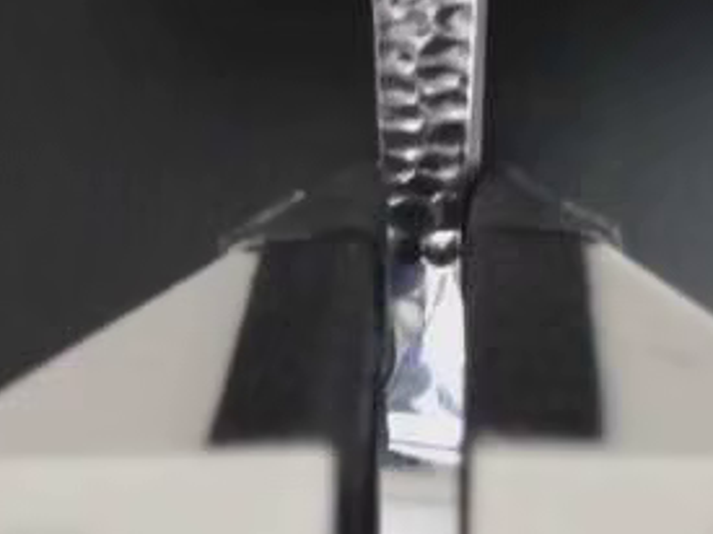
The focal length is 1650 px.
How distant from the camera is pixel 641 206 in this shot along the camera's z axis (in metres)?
0.192

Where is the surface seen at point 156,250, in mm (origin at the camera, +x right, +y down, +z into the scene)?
(-25, -2, 210)

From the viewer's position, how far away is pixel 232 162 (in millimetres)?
204

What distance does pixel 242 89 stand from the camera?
0.199 meters

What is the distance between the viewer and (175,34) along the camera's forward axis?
0.196 metres

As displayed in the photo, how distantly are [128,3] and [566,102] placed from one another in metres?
0.053

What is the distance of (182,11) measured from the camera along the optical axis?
194mm

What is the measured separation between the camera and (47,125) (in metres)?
0.204

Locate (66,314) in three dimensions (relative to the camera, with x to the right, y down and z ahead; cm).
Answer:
(-3.7, 0.6, 21.5)

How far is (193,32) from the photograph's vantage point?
19.5 cm

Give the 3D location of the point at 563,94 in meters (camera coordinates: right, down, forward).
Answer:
(0.024, -0.020, 0.188)

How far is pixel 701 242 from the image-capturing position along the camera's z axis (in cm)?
19.4

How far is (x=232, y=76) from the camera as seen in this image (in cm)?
19.8
